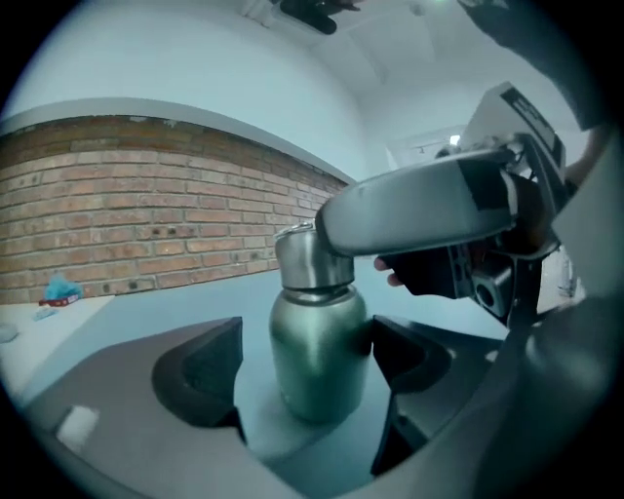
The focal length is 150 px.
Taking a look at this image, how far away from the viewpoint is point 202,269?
479 mm

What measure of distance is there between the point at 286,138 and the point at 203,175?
1.381 ft

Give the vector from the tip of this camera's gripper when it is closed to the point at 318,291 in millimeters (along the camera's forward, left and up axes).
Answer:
(-23, 3, 28)

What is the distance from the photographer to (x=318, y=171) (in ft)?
3.23

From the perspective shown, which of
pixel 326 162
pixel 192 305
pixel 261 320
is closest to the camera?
pixel 261 320

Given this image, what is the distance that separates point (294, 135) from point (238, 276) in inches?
29.68

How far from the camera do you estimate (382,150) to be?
144.9 cm

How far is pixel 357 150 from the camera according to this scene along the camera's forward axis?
4.058 feet

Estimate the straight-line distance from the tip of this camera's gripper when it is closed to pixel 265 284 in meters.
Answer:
0.43

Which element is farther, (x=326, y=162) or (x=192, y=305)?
(x=326, y=162)

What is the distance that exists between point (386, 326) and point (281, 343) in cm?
7.2

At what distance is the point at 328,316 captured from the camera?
0.271 feet

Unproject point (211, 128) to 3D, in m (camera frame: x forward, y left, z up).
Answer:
(0.453, 0.435, 0.533)

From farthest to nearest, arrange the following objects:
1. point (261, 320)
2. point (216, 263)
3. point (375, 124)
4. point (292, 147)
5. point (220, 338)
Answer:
point (375, 124), point (292, 147), point (216, 263), point (261, 320), point (220, 338)

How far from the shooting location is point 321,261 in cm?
8.3

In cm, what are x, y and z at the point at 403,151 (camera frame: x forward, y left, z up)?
(212.9, -170.1, 181.4)

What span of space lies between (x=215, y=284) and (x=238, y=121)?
645 millimetres

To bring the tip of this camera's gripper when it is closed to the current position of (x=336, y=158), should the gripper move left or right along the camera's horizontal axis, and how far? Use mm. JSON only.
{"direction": "right", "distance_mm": 180}

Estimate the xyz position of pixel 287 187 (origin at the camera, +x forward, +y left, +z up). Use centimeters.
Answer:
(78.4, 13.3, 35.3)

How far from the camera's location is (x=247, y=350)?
180 mm

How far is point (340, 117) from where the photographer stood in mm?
1049

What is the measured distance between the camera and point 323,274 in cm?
8.4

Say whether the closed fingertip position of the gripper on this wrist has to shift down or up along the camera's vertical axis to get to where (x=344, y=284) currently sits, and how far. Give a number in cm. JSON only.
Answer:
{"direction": "up", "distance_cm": 3.2}

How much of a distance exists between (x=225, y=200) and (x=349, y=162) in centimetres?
101.6

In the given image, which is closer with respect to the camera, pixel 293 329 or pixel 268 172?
pixel 293 329

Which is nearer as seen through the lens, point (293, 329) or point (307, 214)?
point (293, 329)

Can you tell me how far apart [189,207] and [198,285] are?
0.29m
